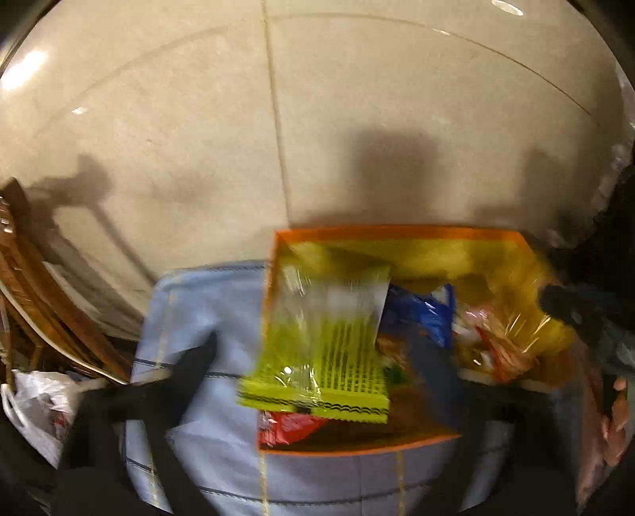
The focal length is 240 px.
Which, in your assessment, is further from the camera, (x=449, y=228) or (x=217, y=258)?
(x=217, y=258)

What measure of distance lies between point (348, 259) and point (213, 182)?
182mm

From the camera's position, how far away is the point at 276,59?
15.0cm

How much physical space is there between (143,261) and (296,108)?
0.353 meters

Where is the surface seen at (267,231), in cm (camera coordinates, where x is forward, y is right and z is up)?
(30.3, -5.9, 3.9)

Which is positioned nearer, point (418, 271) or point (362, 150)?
point (362, 150)

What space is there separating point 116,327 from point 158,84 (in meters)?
0.772

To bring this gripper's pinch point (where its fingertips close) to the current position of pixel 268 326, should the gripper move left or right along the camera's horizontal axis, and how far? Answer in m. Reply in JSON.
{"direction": "left", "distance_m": 0.038}

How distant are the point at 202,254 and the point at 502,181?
0.415 m

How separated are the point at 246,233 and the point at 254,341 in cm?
14.2

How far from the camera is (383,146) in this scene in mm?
209

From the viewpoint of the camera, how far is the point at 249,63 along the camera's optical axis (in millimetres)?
151

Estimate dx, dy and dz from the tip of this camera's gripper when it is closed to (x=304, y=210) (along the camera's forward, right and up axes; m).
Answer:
(0.144, -0.011, 0.094)

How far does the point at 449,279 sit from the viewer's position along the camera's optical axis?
12.09 inches

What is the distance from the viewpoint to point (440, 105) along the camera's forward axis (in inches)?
6.61

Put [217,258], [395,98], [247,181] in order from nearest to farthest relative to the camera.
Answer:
[395,98] < [247,181] < [217,258]

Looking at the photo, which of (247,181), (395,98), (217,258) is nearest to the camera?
(395,98)

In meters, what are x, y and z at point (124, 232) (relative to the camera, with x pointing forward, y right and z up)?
(0.299, -0.300, 0.047)

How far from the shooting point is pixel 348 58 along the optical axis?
14.7cm

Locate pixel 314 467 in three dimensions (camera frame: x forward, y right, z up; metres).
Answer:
(0.204, 0.000, -0.231)

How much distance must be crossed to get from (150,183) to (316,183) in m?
0.202

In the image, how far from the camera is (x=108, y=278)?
394mm

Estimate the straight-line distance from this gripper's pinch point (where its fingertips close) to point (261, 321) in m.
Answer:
0.215

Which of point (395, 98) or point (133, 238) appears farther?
point (133, 238)

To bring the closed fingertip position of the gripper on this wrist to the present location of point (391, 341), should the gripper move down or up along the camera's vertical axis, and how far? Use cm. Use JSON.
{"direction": "down", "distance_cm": 5.2}

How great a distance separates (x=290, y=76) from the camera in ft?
0.534

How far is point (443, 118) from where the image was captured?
0.177 metres
